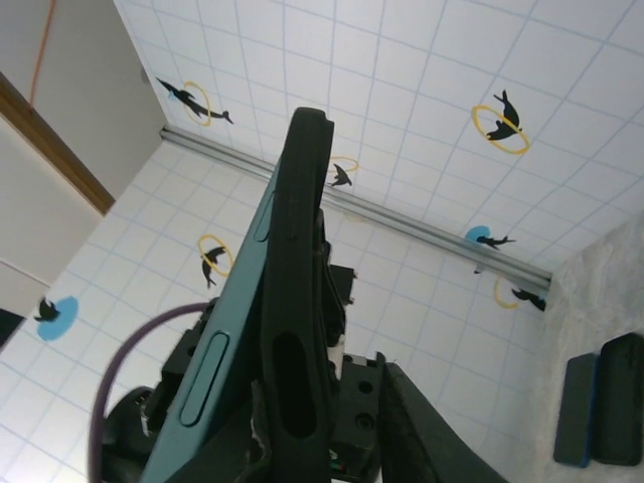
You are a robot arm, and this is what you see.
What's the camera depth reading for the phone case @ x=299, y=243?
[1] 2 in
[2] 4 in
Answer: [2] 4 in
I'd like the distance from the camera to the teal phone @ x=223, y=337.
[1] 4 in
[2] 5 in
Answer: [1] 4 in
What's the distance from my viewpoint to the surface at x=77, y=145?
[1] 77 in
[2] 130 in
Answer: [1] 77 in
I want the depth gap: how far behind the surface at x=290, y=243 is the surface at x=70, y=233?
[1] 28 in
[2] 40 in
[3] 58 in
[4] 85 in
Answer: [4] 85 in
